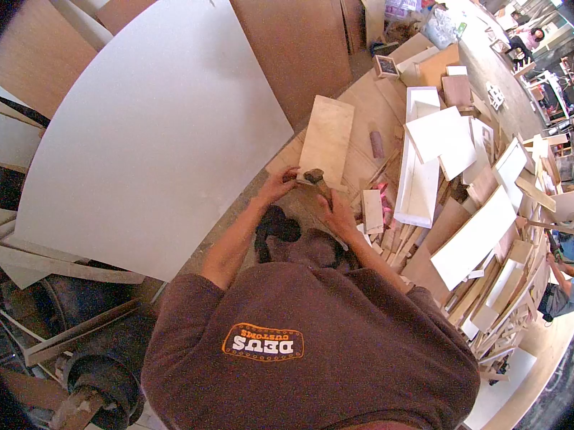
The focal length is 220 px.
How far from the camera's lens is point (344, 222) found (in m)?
0.541

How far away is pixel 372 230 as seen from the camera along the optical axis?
0.700 m

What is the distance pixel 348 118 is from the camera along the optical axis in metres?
0.705

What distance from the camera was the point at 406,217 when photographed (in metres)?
0.603

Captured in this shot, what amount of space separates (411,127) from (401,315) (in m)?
0.592

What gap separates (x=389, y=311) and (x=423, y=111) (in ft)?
2.518

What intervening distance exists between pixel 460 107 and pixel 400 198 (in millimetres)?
688

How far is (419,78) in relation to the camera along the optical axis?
0.679 metres

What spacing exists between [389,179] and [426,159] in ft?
0.530

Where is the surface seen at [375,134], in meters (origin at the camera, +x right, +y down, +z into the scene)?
(0.323, -0.295, 0.727)

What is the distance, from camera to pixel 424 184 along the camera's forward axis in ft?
2.083

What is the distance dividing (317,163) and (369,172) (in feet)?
0.634

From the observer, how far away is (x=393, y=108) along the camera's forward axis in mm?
721

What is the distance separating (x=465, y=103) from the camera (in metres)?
0.728

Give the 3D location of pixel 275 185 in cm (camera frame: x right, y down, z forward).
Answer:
(-3.1, -8.2, 60.5)

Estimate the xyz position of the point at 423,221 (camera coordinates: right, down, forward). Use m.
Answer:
(0.411, 0.022, 0.576)

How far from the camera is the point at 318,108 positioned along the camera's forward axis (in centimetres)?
70.1
